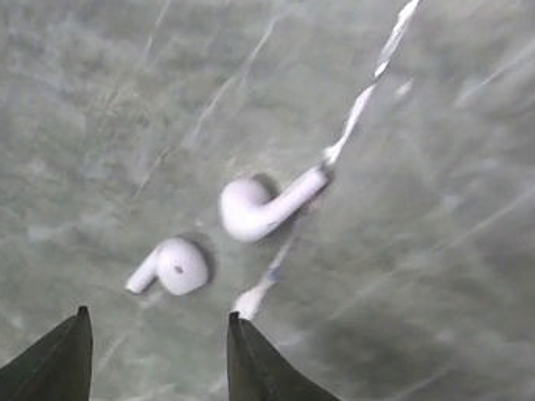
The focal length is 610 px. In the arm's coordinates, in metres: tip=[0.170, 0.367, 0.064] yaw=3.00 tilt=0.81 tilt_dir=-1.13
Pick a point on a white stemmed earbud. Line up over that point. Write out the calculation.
White stemmed earbud: pixel (176, 261)
Spot straight below the gripper: (245, 281)
Gap right in the picture ≈ -0.019 m
Gap up in the picture ≈ 0.006 m
Picture right, in the arm's axes = (cos(yaw), sin(yaw)) = (cos(3.00), sin(3.00)) = (-0.990, 0.141)
Picture up, in the arm's axes = (-sin(yaw), cos(yaw)) = (-0.141, -0.990)
Move = gap right · picture right + gap up · picture up = -0.019 · (-0.990, 0.141) + 0.006 · (-0.141, -0.990) = (0.018, -0.009) m
New position = tip + move = (0.170, 0.367) + (0.018, -0.009) = (0.188, 0.358) m
Length of the move = √(0.018² + (-0.009)²) = 0.02012 m
Lined up before moving (within 0.02 m)? 0.02012 ≥ 0.02, so no
